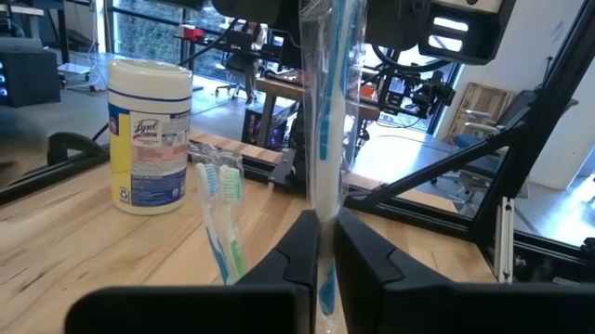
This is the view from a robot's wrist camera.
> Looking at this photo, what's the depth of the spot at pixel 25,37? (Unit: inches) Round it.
117 in
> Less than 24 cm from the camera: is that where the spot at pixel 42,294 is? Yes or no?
no
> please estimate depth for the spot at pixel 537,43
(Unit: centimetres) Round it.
381 cm
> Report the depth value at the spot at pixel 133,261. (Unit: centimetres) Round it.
37 cm
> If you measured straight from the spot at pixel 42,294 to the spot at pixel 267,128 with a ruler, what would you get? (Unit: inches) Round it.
70 in
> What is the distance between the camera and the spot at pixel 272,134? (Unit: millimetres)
2256 mm
